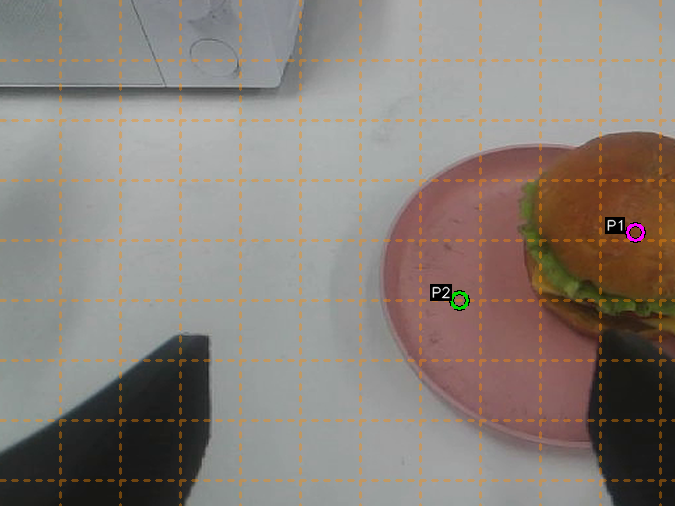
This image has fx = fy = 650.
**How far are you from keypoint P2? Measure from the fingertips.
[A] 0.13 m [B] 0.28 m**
[B] 0.28 m

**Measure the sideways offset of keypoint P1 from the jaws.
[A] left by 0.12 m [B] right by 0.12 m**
[B] right by 0.12 m

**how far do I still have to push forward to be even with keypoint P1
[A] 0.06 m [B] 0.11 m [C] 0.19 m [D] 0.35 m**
[C] 0.19 m

